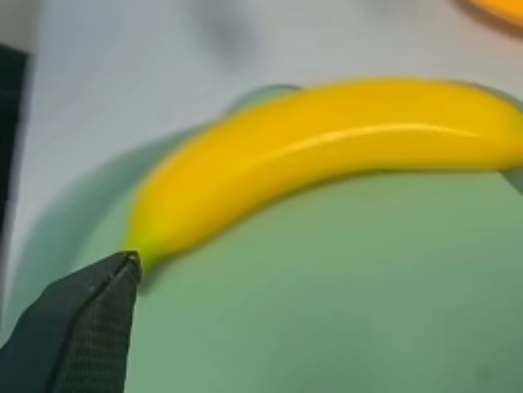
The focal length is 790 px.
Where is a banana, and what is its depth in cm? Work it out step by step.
Position in the image: (309, 137)
Edge pixels: (136, 203), (507, 102)
Apparent span = √((507 − 136)² + (203 − 102)²) = 385 px
Actual span ≈ 14.1 cm
Distance = focal length × actual span / apparent span = 790 × 14.1 / 385 = 28.9 cm
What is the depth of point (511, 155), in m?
0.284
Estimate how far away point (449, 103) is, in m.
0.287
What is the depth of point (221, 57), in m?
0.400
